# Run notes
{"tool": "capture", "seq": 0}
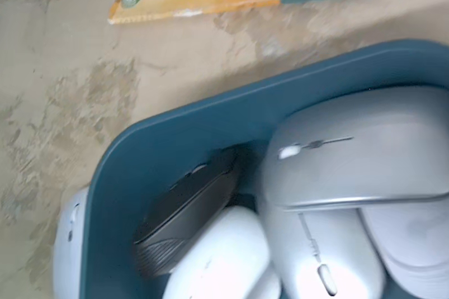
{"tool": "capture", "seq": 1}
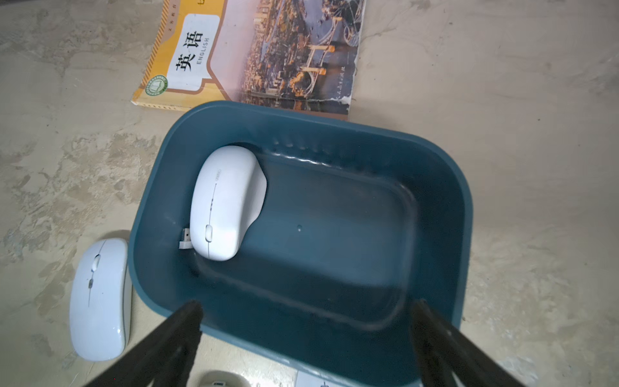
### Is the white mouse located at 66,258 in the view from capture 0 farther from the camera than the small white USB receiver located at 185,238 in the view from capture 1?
yes

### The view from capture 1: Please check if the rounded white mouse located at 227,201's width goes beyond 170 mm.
no

